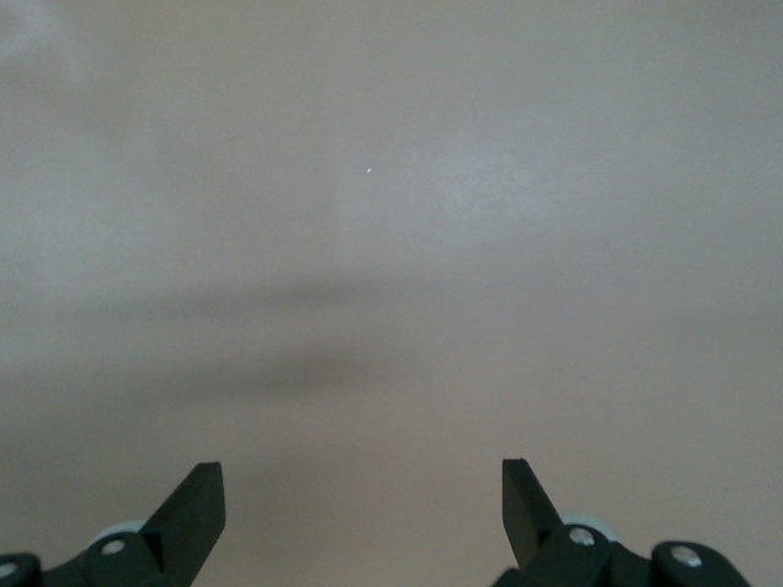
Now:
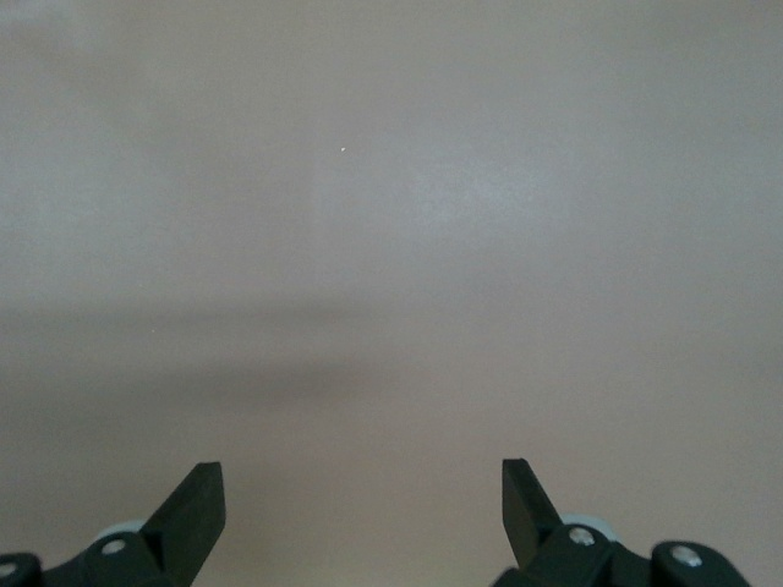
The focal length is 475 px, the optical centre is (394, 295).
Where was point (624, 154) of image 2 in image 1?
[688, 154]
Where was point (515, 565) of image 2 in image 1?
on the gripper
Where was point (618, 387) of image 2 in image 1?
[692, 414]
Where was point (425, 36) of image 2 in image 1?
[453, 36]
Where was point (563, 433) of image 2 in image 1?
[632, 468]
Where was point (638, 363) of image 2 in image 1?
[713, 387]
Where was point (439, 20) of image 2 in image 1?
[468, 17]
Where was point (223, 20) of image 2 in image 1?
[225, 37]
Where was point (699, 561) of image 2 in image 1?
on the gripper
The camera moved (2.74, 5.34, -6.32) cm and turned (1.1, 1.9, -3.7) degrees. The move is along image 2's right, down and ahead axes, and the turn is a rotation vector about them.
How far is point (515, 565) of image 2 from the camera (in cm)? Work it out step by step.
In image 1: it moves with the camera, so can't triangulate
Depth by eye ≈ 66.6 cm
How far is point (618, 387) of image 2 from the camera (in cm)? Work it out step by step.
In image 1: (692, 414)
Lens distortion: small
Corrected for the turn = (692, 414) rotated by (-1.1, -1.9, 3.7) degrees = (664, 440)
Shift in y = 440 - 387 = 53 px
Pixels from centre = 440 - 295 = 145 px
Depth = (focal length * move down - pixels from centre * move ahead) / shift = (475 * 5.34 - 145 * (-6.32)) / 53 = (2536.5 - (-916.4)) / 53 = 3452.9 / 53 = 65.1 cm
